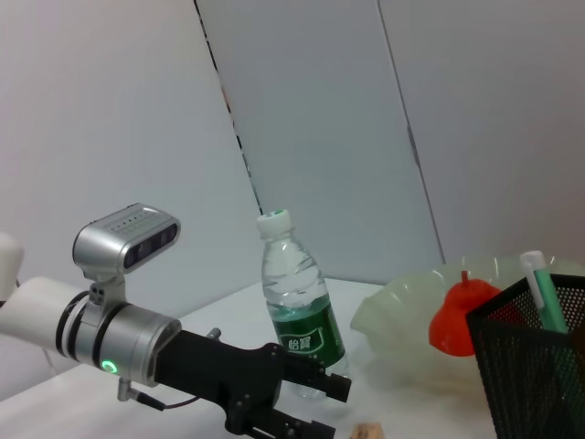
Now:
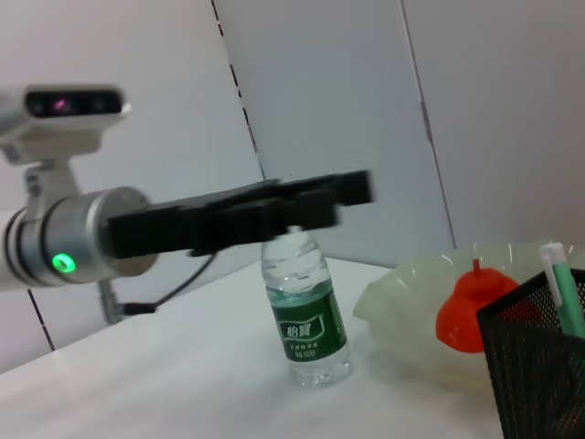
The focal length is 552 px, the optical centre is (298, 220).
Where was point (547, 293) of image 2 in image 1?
[530, 297]
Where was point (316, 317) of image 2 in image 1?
[316, 330]
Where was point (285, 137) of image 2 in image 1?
[278, 162]
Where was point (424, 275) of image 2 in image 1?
[416, 289]
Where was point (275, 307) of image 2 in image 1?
[276, 322]
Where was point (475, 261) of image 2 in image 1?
[464, 272]
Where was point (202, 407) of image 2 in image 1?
[207, 422]
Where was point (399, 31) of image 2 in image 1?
[385, 61]
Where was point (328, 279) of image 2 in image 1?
[326, 294]
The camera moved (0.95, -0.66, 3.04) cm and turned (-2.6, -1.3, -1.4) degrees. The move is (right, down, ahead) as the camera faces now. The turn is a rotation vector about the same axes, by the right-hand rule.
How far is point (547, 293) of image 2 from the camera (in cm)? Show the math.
Same point in image 1: (530, 297)
Lens distortion: small
Without the rotation = (530, 297) rotated by (2.6, 1.3, 1.4) degrees = (542, 278)
Disparity in y = 278 - 293 = -15 px
Pixels from centre = 278 - 220 = 58 px
Depth = (focal length * move down - pixels from centre * move ahead) / disparity = (552 * (-0.66) - 58 * 3.04) / (-15) = (-364.32 - 176.32) / (-15) = -540.64 / (-15) = 36.0 cm
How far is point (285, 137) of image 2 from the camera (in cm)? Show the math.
Same point in image 1: (278, 162)
Lens distortion: small
Without the rotation = (278, 162) rotated by (2.6, 1.3, 1.4) degrees = (292, 136)
Disparity in x = 292 - 285 = 7 px, too small to triangulate
Estimated depth ~ 87.2 cm
